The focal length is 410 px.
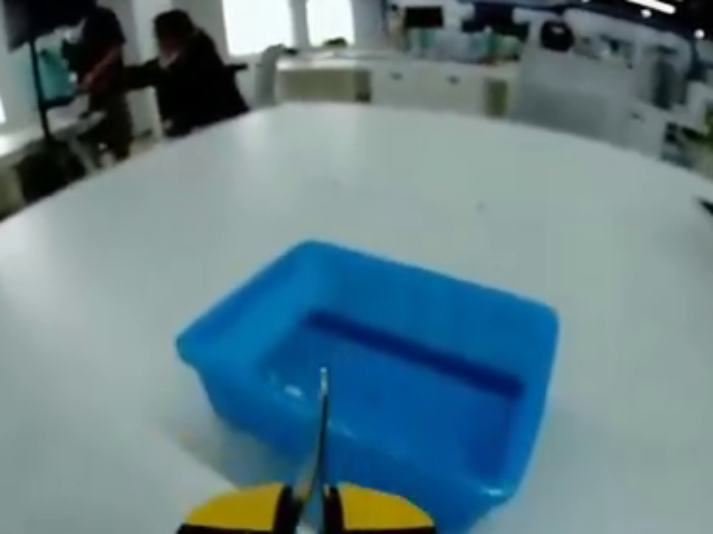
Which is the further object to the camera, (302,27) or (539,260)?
(302,27)

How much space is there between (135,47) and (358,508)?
4439 millimetres

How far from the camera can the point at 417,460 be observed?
0.453 ft

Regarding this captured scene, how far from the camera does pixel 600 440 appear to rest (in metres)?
0.190

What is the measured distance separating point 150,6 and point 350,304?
12.837 feet

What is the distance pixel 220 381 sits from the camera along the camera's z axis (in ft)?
0.591

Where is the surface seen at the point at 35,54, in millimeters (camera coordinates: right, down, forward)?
(-1224, -878, 1072)

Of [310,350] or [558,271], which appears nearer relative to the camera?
[310,350]

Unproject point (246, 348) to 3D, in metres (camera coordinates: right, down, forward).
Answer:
(-0.064, 0.048, 0.229)

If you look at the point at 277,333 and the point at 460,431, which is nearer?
the point at 460,431

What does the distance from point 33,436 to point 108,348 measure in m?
0.092

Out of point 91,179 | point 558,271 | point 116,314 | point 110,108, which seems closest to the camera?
point 116,314

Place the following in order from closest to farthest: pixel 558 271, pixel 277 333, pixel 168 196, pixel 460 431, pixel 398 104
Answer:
pixel 460 431
pixel 277 333
pixel 558 271
pixel 168 196
pixel 398 104

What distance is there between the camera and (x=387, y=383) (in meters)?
0.233

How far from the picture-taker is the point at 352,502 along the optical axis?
88 millimetres

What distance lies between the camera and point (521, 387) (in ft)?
0.722

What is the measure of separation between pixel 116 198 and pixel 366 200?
373 mm

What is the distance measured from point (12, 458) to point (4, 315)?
0.194 meters

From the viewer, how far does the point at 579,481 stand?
170 mm

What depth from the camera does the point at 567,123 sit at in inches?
49.71

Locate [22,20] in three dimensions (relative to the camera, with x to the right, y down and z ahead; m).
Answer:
(-1.286, -1.038, 0.987)

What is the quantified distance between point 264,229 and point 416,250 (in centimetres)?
15.6

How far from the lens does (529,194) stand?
488 mm
